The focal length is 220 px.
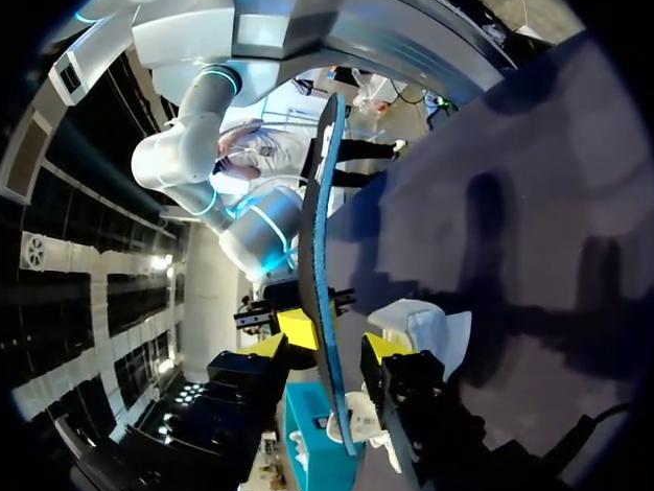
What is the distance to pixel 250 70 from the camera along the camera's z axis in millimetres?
384

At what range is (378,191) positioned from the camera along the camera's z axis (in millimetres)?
491

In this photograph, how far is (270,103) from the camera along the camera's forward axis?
2.62m

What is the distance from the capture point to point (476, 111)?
8.52 inches

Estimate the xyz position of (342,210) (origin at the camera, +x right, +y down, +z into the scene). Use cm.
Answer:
(4.9, -11.4, 71.2)

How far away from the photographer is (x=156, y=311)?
191.36 inches

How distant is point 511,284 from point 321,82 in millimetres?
2863

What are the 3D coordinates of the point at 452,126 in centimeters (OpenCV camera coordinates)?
(19.6, -18.7, 26.8)

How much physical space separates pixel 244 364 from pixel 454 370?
0.899ft

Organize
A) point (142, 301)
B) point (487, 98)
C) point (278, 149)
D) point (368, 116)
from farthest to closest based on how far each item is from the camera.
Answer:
point (142, 301), point (368, 116), point (278, 149), point (487, 98)

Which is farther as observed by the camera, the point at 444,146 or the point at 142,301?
the point at 142,301

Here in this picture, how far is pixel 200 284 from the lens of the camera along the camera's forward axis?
5759 mm

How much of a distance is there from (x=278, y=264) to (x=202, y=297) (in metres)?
6.70

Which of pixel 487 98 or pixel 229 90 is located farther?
pixel 229 90

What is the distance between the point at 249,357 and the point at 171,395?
7.87 metres

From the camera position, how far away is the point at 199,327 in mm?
5722

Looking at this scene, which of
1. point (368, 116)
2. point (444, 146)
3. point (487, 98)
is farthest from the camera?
point (368, 116)

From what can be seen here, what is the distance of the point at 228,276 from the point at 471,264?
661.8 cm

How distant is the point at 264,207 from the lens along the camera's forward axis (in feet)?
1.22

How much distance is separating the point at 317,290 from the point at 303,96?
331.6 centimetres

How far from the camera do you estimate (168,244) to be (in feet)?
17.84

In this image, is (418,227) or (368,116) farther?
(368,116)

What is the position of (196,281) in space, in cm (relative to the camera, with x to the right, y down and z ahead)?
(-388.0, 105.6, 572.5)
